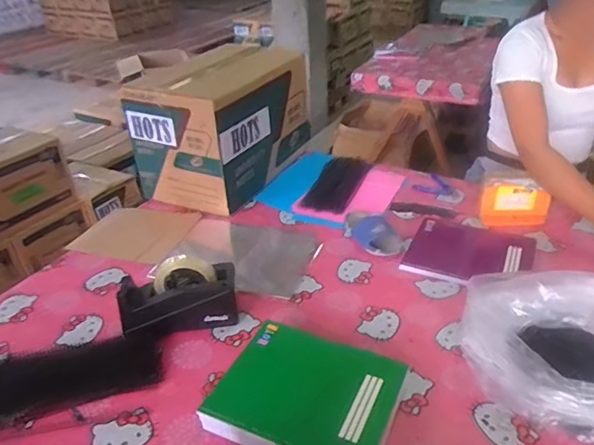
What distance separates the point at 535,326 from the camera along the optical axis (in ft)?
2.565

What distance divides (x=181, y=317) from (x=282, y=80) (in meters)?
0.757

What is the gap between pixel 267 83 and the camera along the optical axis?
1.313 meters

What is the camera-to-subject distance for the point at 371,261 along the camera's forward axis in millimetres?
1062

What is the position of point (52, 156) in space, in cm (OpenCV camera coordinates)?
(-109.0, -29.4, 228.2)

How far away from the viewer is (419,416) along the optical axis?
72.9 centimetres

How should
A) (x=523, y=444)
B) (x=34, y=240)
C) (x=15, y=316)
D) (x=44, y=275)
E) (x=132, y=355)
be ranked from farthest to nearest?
1. (x=34, y=240)
2. (x=44, y=275)
3. (x=15, y=316)
4. (x=132, y=355)
5. (x=523, y=444)

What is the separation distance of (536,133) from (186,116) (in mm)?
818

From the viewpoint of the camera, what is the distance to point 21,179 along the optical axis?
6.941 ft

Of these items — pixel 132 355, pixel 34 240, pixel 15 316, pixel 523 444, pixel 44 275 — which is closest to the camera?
pixel 523 444

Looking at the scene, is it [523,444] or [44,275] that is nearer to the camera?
[523,444]

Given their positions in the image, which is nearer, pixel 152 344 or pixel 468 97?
pixel 152 344

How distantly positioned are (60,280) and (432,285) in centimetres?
77.2

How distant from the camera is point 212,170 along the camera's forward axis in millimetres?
1203

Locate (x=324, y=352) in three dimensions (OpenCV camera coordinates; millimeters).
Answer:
(42, 202, 764)

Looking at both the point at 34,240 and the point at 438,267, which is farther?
the point at 34,240

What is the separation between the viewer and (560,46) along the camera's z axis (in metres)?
1.171

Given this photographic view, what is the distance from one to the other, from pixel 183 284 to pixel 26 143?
5.851 feet

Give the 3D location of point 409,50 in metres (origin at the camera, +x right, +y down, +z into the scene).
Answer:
(0.611, -0.937, 2.663)

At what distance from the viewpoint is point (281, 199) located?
140.5 cm

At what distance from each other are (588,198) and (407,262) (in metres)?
0.475

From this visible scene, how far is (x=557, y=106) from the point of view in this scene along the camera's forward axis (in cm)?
111.8

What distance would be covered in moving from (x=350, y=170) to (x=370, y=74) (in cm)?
121.0
